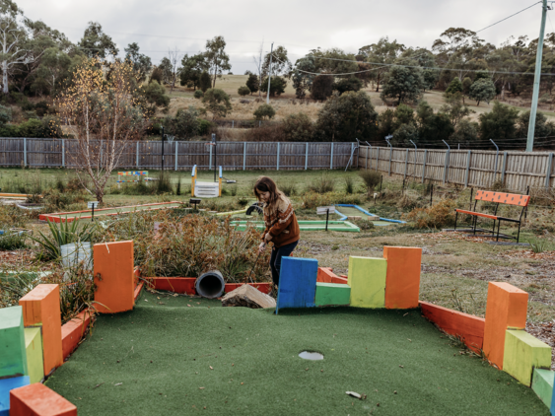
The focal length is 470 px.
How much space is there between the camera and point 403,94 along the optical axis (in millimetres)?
50186

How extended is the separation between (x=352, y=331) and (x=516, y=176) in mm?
16362

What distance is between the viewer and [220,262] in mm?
5061

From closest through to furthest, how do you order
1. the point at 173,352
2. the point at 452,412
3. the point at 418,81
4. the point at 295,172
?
1. the point at 452,412
2. the point at 173,352
3. the point at 295,172
4. the point at 418,81

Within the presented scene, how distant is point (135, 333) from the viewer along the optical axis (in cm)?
309

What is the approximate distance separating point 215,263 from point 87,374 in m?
2.58

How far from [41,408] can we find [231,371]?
1.16 metres

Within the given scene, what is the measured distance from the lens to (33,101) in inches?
1745

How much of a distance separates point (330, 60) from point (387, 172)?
33.2 metres

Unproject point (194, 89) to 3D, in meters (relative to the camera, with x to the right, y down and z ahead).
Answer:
(-10.13, -14.52, 56.93)

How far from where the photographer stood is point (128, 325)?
3.22 meters

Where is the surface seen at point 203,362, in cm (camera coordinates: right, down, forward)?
(-43, 89, 269)

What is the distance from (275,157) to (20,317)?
2932 cm

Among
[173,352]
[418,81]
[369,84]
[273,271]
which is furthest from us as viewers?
[369,84]

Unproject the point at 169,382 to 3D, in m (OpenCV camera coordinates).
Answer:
(-0.56, 0.90, 2.40)

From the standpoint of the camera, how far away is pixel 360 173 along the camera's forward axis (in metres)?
19.1

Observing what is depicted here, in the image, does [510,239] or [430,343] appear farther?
[510,239]

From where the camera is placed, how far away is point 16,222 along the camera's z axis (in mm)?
9364

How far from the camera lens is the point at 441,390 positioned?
2.48m

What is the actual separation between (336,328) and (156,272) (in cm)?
228

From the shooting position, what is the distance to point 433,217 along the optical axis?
11.9m

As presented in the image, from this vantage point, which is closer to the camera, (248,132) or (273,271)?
(273,271)

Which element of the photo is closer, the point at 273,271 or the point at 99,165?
the point at 273,271
